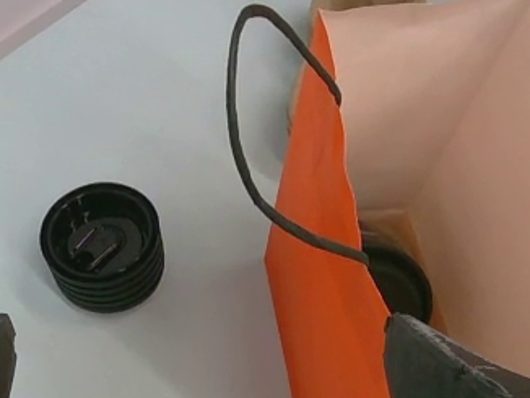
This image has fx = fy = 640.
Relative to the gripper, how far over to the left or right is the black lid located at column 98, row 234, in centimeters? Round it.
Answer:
8 cm left
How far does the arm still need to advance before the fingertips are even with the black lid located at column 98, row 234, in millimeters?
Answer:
248 mm
